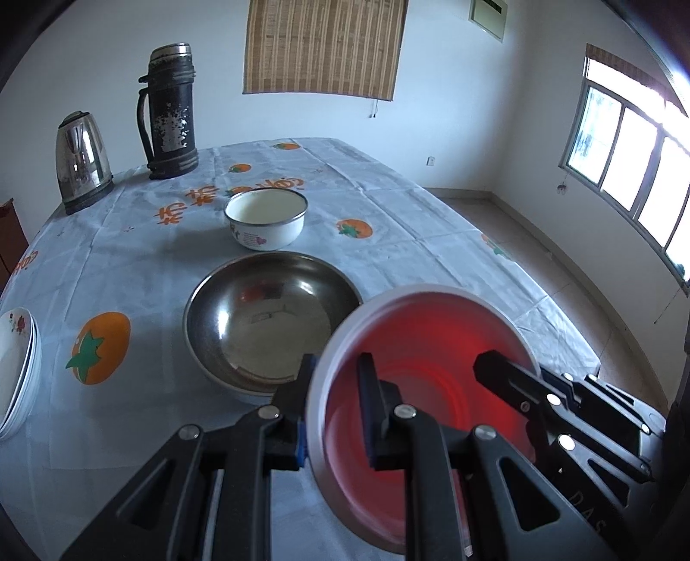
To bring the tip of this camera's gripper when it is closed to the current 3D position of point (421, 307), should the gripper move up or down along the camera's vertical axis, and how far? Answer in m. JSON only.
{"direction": "up", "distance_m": 0.029}

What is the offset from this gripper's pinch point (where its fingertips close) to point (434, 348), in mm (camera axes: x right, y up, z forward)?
(54, 5, 6)

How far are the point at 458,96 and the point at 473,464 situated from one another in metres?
2.904

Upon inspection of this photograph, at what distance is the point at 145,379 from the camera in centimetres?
17.8

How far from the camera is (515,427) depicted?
0.101 meters

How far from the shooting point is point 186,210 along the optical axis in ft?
1.235

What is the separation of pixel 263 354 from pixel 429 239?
1.010ft

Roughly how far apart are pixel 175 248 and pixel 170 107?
0.376 m

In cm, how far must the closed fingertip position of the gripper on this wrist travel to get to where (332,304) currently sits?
8.4

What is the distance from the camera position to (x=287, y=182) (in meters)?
0.475

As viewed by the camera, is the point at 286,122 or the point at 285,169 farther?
the point at 286,122

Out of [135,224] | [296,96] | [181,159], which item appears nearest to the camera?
[135,224]

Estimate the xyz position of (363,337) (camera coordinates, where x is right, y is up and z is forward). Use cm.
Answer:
(1.1, -1.8, 11.1)

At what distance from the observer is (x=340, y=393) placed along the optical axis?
11.5 centimetres

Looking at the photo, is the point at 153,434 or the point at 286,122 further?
the point at 286,122

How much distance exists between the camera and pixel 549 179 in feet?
6.773

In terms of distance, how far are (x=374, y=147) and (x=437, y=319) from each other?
2.279m

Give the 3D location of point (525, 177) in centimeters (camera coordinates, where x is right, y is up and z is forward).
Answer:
(228.5, 143.5, 236.8)

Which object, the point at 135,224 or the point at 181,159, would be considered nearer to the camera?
the point at 135,224

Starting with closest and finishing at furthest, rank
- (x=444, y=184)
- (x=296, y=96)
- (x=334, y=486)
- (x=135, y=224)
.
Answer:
(x=334, y=486), (x=135, y=224), (x=296, y=96), (x=444, y=184)

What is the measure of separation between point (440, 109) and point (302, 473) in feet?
9.040

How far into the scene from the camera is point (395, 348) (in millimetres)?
134

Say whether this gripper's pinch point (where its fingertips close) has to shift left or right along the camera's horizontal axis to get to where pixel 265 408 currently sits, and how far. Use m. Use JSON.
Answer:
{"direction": "left", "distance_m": 0.024}

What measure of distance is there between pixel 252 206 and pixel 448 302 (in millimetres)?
304

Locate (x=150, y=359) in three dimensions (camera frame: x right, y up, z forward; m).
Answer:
(-0.171, -0.059, 0.193)

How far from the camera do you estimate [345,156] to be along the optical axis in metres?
0.657

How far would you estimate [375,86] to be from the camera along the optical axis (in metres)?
1.595
